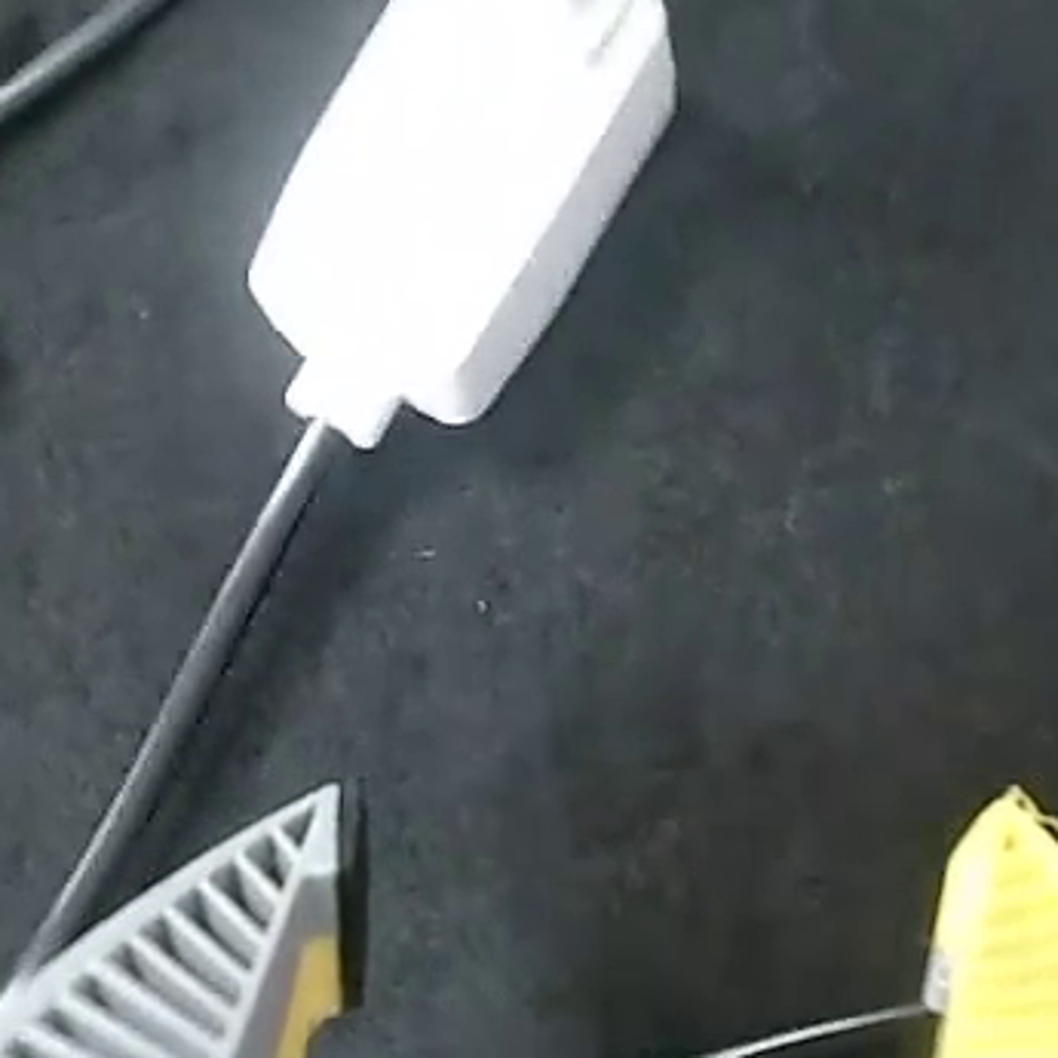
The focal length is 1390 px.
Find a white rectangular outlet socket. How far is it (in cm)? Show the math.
Position in the image: (470, 148)
Endpoints: (329, 103), (604, 223)
Apparent span = sqrt((604 - 329)^2 + (223 - 103)^2) = 300 px
Real span ≈ 3.3 cm
Depth = focal length * real span / apparent span = 1390 * 3.3 / 300 = 15.3 cm
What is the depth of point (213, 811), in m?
0.16
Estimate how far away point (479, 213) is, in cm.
14.6
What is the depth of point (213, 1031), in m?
0.10
